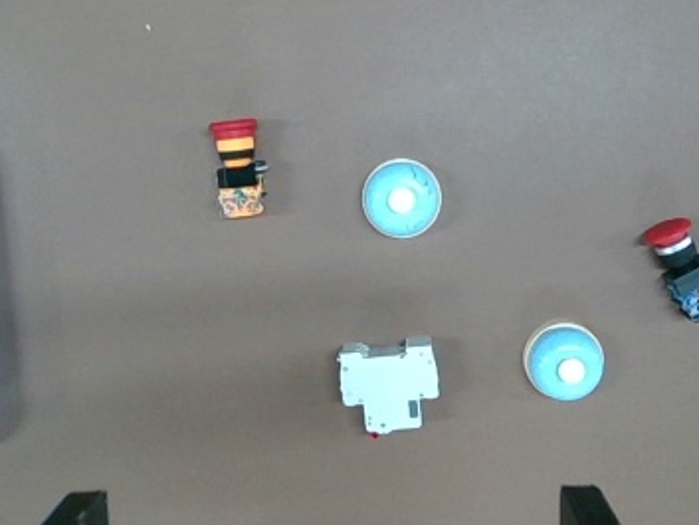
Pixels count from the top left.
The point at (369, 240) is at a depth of 25 in.
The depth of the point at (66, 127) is 25 in.
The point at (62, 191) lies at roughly 25 in from the camera.
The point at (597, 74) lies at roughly 24 in from the camera.
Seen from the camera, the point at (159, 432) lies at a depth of 26 in.
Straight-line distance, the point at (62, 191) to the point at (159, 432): 9 in.
